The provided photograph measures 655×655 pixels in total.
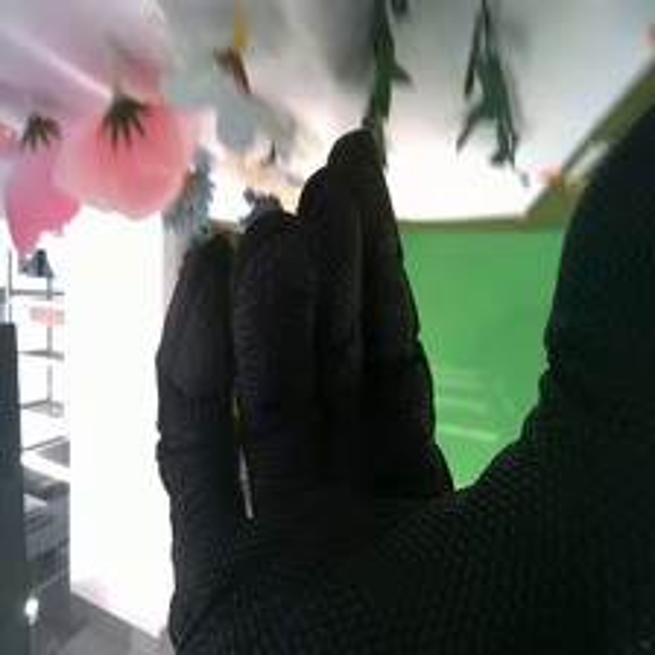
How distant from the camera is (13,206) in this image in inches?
5.53

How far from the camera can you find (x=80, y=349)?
2775 mm

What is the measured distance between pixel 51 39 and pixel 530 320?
113.5 cm

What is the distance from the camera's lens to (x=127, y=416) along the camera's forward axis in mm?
2817

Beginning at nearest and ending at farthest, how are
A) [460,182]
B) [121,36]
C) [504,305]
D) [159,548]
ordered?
[121,36], [460,182], [504,305], [159,548]

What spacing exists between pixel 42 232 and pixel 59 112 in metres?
0.035

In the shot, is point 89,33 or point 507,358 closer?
point 89,33

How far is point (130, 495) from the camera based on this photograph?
2.825 meters

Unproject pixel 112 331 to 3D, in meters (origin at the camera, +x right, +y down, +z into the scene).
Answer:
(-1.847, 0.032, 2.777)

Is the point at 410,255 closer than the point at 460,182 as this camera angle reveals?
No

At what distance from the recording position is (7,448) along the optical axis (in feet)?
1.925

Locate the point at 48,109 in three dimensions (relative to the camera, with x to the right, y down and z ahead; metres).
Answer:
(-0.132, -0.057, 0.153)

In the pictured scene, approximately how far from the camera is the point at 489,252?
3.381 feet

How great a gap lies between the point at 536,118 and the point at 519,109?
0.46 inches

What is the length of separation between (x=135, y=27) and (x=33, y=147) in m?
0.083

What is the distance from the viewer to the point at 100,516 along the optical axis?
2866 millimetres

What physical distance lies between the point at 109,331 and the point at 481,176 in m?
3.235

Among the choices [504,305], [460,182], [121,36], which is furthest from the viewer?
[504,305]

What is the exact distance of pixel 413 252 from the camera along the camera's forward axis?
1.124 meters

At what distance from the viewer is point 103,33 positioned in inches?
4.43

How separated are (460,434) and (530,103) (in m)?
1.065

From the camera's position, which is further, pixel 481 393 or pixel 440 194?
pixel 481 393

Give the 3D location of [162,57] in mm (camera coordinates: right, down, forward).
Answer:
(-61, -55, 120)
